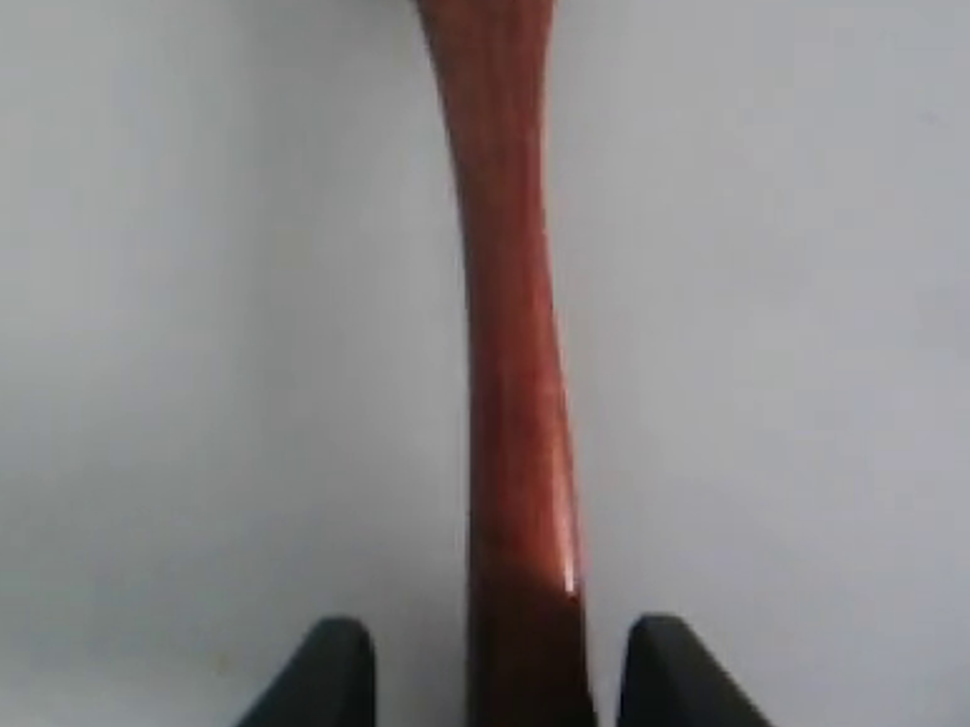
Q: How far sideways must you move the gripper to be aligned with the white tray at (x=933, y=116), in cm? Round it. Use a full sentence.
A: Taken left-right from the claw, the white tray at (x=933, y=116) is located 4 centimetres to the right.
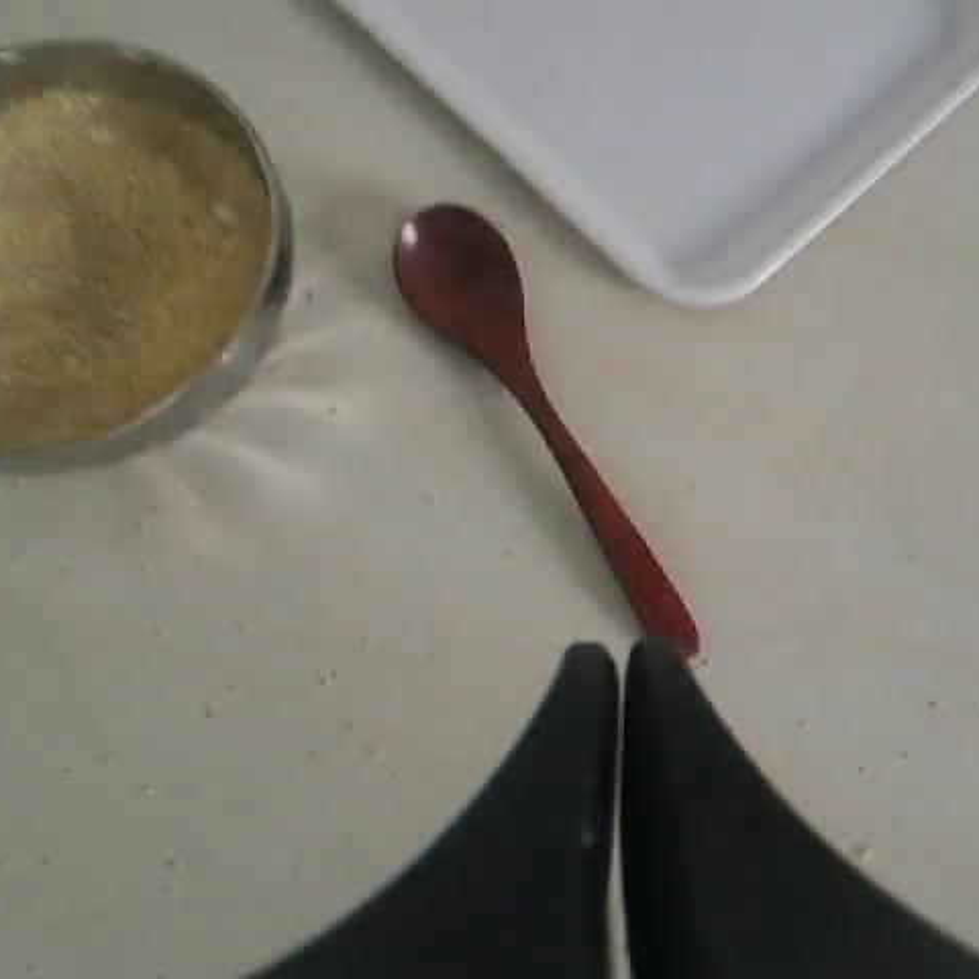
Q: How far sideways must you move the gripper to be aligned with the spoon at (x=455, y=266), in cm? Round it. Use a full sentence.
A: Taken left-right from the claw, the spoon at (x=455, y=266) is located 6 centimetres to the left.
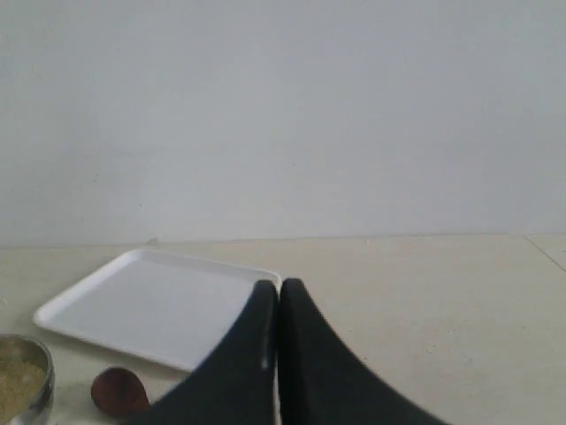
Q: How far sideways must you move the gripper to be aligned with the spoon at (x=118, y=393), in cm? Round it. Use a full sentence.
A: Taken left-right from the claw, the spoon at (x=118, y=393) is located 14 centimetres to the left.
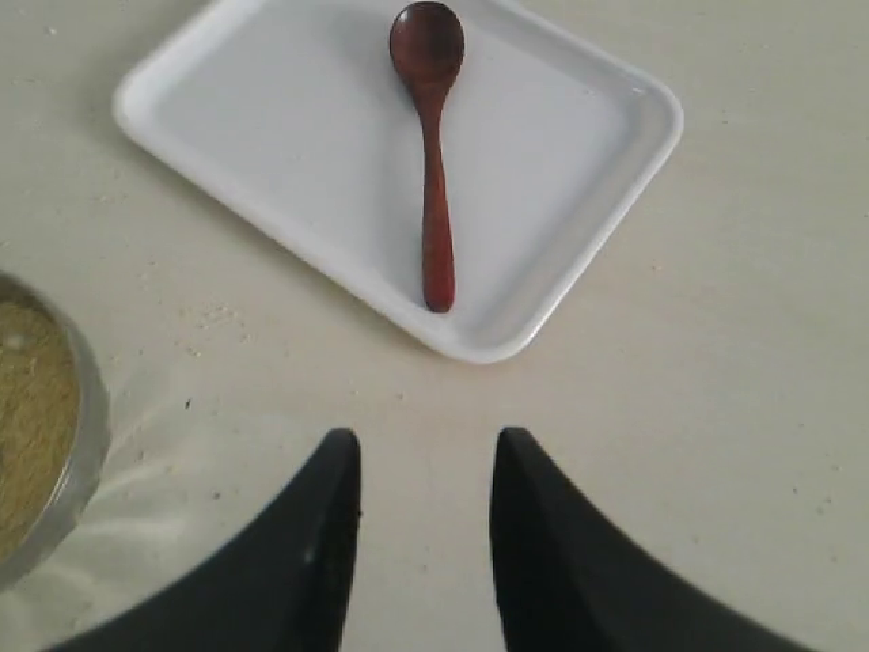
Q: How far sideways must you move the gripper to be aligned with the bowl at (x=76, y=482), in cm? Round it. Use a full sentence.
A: Taken left-right from the claw, the bowl at (x=76, y=482) is located 12 centimetres to the left.
